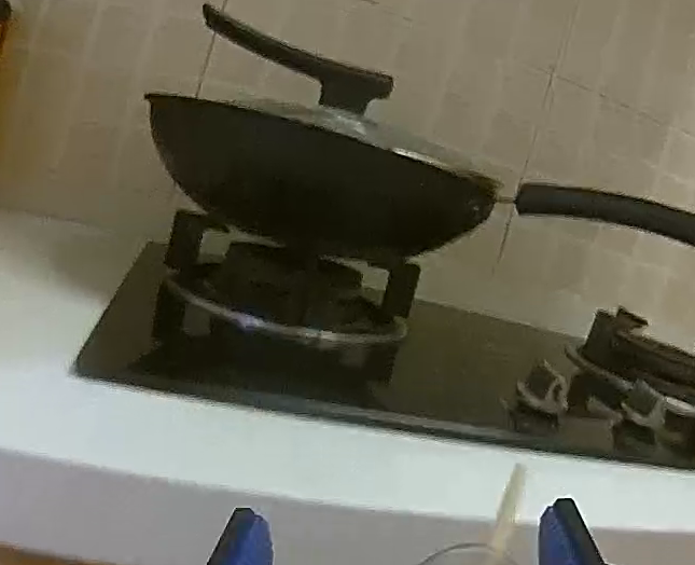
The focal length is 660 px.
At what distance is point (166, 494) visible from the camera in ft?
0.85

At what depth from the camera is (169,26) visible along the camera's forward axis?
2.526 feet

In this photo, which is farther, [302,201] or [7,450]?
[302,201]

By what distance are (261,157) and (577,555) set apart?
1.271 feet

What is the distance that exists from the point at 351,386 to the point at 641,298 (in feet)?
2.38

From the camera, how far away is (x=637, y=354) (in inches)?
26.03

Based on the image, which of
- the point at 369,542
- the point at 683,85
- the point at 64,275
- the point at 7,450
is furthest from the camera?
the point at 683,85

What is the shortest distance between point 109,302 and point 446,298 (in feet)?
1.76

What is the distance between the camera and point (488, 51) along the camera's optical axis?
851 mm

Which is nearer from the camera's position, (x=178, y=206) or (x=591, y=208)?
(x=591, y=208)

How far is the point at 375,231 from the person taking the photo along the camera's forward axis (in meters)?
0.50

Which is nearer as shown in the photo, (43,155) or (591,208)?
(591,208)

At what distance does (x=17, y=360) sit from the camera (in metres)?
0.33

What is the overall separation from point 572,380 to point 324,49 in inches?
19.98

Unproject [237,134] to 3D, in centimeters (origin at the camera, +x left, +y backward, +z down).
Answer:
(7.5, -44.1, -10.1)

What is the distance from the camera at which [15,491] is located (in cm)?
24.7

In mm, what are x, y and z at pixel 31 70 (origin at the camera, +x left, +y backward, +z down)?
(401, -744, -275)

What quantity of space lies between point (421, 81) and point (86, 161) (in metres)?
0.44

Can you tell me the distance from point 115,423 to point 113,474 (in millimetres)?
45

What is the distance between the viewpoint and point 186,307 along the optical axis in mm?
503

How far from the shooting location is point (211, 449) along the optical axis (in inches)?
11.65

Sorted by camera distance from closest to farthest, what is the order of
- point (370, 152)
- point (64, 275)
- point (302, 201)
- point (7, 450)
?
point (7, 450) → point (370, 152) → point (302, 201) → point (64, 275)

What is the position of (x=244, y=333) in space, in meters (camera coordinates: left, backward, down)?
(0.075, -0.475, 0.036)
